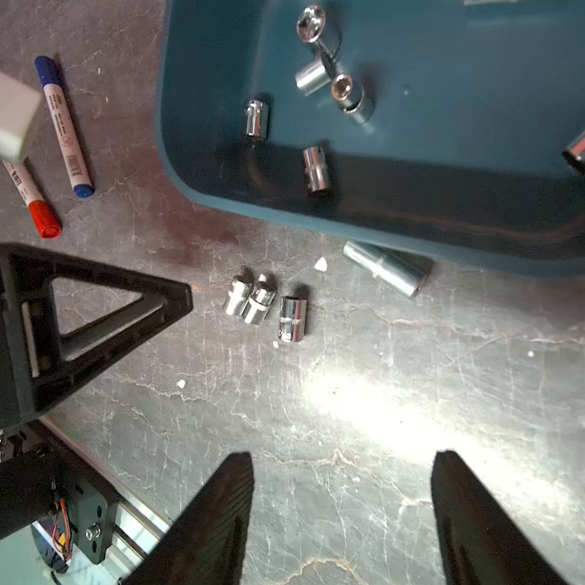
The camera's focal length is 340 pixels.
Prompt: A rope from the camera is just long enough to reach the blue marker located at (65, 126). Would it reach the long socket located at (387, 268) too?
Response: Yes

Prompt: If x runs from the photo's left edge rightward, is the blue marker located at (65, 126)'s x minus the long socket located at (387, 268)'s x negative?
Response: Yes

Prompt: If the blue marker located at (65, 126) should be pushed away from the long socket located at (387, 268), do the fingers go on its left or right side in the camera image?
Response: Right

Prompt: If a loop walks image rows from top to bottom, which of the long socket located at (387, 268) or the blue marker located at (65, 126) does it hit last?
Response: The long socket

